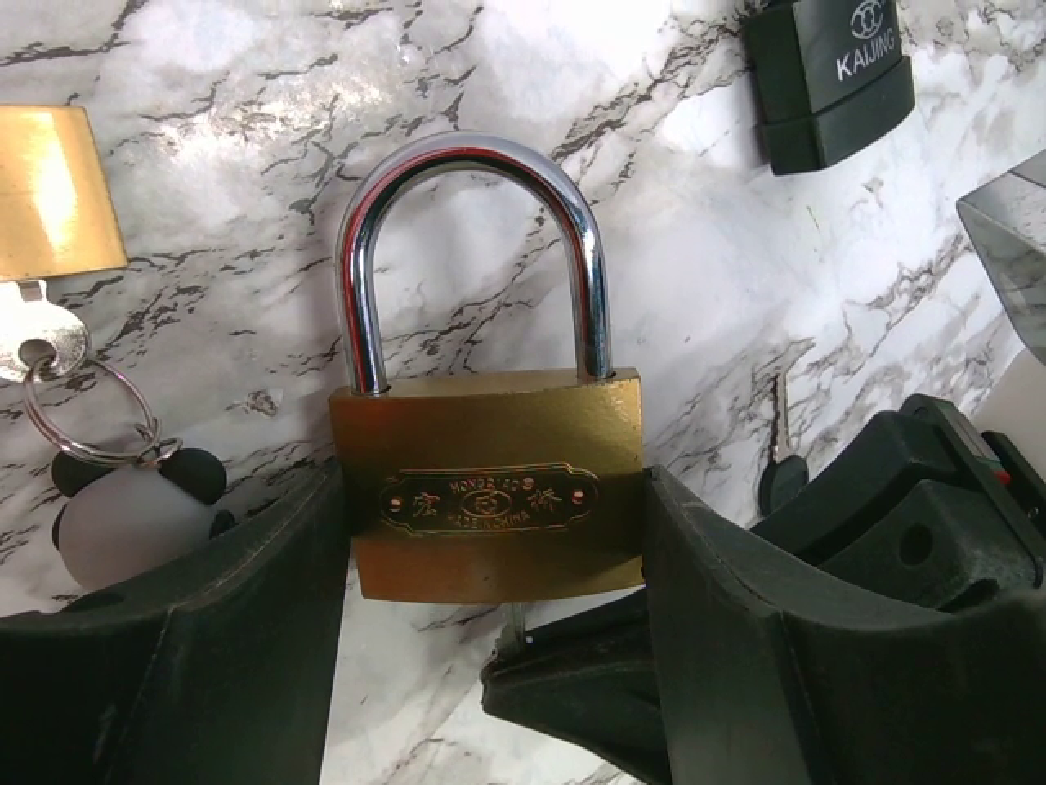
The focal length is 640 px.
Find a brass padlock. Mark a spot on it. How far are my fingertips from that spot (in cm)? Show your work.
Where the fingertips would meet: at (500, 481), depth ≈ 14.9 cm
Brass padlock: at (496, 483), depth ≈ 13.6 cm
Forward = object depth - fingertip depth = 13.6 - 14.9 = -1.3 cm
Right of the fingertips ≈ 0.0 cm
Down from the fingertips ≈ -0.1 cm
Total distance = sqrt(forward^2 + right^2 + down^2) = sqrt((-1.3)^2 + 0.0^2 + (-0.1)^2) = 1.3 cm
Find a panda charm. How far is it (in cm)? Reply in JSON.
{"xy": [128, 519], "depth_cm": 11.0}
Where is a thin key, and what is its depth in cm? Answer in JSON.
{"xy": [786, 475], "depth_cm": 25.6}
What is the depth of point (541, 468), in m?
0.14
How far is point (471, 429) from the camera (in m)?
0.13
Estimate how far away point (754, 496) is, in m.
0.26
